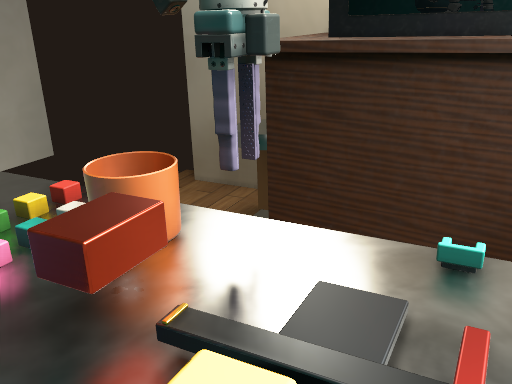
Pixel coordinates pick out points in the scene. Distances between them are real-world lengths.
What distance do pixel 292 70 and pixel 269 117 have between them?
24.9 cm

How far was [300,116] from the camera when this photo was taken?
7.173ft

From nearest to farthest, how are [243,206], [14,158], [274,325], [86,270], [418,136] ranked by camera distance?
[86,270], [274,325], [418,136], [243,206], [14,158]

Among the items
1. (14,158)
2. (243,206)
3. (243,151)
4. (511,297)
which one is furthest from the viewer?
(14,158)

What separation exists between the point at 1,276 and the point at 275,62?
6.186 feet

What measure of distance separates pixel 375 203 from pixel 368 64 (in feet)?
1.989

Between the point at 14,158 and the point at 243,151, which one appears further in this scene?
the point at 14,158

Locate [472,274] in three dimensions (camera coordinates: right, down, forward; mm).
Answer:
(179, 68, 398)

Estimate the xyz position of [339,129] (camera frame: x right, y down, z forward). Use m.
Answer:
(0.368, -0.276, 2.119)

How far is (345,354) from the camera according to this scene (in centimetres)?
27.3

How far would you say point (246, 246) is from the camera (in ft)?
1.509

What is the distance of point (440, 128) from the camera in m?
1.919

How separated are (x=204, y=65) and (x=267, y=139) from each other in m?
1.267

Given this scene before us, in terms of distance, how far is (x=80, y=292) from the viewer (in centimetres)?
39.1

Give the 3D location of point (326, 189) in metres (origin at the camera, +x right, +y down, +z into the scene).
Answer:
(0.329, -0.012, 2.242)

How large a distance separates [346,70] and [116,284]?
70.66 inches

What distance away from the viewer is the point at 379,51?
189.7cm

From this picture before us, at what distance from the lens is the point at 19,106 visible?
4.137 m

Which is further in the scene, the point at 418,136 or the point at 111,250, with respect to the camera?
the point at 418,136

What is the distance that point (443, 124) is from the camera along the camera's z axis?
190.9 cm

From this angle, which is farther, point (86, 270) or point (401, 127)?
point (401, 127)

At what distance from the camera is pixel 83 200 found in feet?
1.947

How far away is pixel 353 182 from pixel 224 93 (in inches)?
70.22
